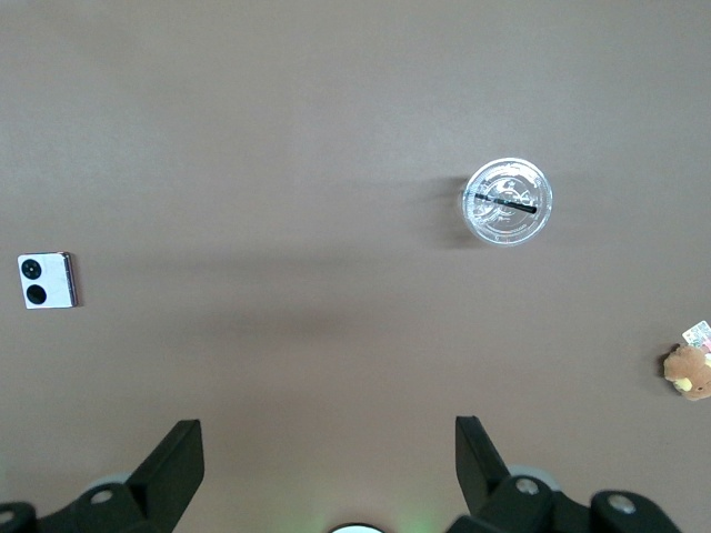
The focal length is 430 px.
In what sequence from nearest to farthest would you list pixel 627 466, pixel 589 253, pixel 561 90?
pixel 561 90 < pixel 589 253 < pixel 627 466

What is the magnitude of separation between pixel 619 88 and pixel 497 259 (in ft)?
0.914

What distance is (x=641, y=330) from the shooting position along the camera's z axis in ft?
2.068

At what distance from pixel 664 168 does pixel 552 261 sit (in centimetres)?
19.4

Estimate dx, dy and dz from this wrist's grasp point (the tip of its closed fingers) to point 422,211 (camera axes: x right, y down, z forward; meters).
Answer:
(0.103, -0.141, 0.456)

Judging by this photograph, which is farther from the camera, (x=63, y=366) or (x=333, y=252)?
(x=63, y=366)

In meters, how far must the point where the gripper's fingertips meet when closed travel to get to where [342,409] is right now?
0.545

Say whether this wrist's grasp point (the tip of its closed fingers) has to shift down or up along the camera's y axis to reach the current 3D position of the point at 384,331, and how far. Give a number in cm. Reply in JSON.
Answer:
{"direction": "down", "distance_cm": 3.6}

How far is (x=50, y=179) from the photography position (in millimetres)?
645

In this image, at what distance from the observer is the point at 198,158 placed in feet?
2.054

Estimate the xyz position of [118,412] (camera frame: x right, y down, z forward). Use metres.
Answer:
(-0.400, 0.241, 0.710)

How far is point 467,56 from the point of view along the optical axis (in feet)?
1.897

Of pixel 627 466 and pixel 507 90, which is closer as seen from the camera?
pixel 507 90

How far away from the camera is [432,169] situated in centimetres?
60.8

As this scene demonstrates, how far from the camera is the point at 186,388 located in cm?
69.4

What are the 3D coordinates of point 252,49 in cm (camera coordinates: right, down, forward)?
(-14.7, -30.5, 59.4)

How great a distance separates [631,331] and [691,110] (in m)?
0.315

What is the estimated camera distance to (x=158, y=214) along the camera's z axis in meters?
0.645

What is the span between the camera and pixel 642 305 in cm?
62.4

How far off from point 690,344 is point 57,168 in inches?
38.58

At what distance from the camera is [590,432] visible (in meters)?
0.664

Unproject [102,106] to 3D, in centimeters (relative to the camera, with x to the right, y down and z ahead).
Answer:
(-37.2, -23.7, 62.0)

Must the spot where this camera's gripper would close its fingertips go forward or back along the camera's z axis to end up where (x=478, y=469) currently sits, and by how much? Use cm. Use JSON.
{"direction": "back", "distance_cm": 4.3}

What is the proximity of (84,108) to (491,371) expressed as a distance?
721 millimetres

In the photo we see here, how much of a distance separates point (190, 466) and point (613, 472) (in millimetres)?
750

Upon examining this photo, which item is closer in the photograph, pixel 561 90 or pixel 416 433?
pixel 561 90

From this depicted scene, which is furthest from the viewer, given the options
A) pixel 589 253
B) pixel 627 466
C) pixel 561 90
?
pixel 627 466
